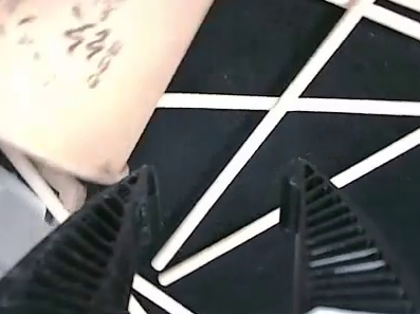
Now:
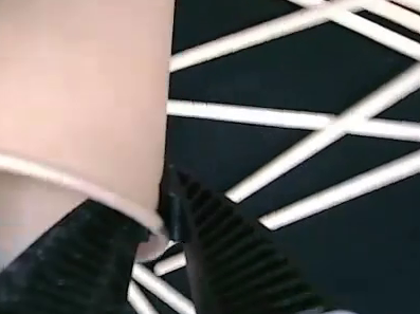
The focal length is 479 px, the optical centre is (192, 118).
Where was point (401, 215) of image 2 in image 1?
[402, 195]
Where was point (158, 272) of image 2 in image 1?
[162, 282]
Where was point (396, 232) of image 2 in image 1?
[398, 214]
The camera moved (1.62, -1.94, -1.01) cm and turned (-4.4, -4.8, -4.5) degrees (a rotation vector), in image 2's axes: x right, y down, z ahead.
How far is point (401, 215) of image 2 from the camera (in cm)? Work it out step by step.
In image 1: (402, 195)
Lens distortion: small
With the camera's turn undone = (402, 195) rotated by (4.4, 4.8, 4.5) degrees = (444, 178)
Parallax in x = 444 − 401 = 43 px
Pixels from centre = 444 − 192 = 252 px
Depth = (focal length × move right − pixels from centre × move ahead) ÷ parallax = (479 × 1.62 − 252 × (-1.01)) ÷ 43 = (775.98 − (-254.52)) ÷ 43 = 1030.5 ÷ 43 = 24.0 cm
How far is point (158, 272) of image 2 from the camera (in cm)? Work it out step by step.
In image 1: (162, 282)
Lens distortion: small
With the camera's turn undone = (162, 282) rotated by (4.4, 4.8, 4.5) degrees = (191, 240)
Parallax in x = 191 − 158 = 33 px
Pixels from centre = 191 − 192 = -1 px
Depth = (focal length × move right − pixels from centre × move ahead) ÷ parallax = (479 × 1.62 − (-1) × (-1.01)) ÷ 33 = (775.98 − 1.01) ÷ 33 = 774.97 ÷ 33 = 23.5 cm
